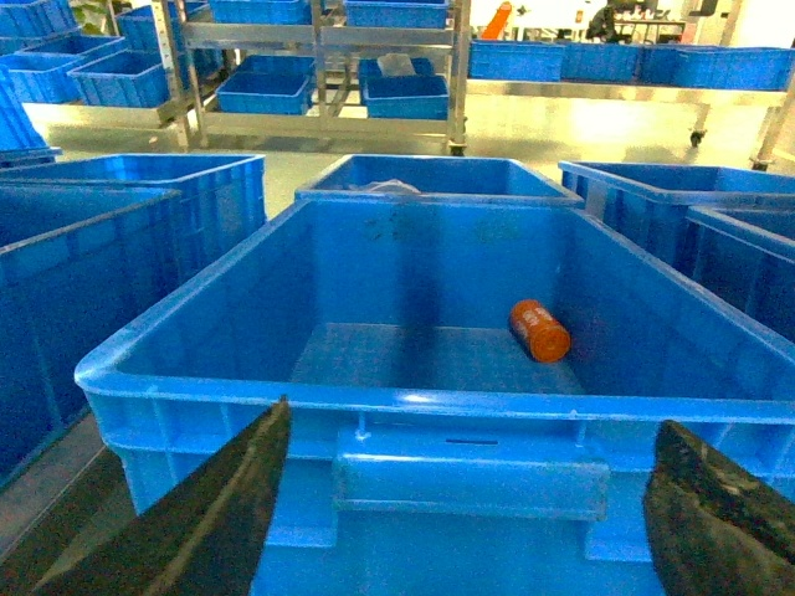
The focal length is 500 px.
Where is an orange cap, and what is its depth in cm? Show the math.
Pixel: (539, 332)
Opposite edges: (525, 345), (554, 316)
Apparent span = √((554 - 525)² + (345 - 316)²) = 41 px
True span ≈ 4.5 cm
Depth = focal length · true span / apparent span = 500 · 4.5 / 41 = 54.9 cm
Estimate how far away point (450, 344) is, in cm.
58.0
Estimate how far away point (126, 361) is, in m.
0.216
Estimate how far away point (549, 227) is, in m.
0.575
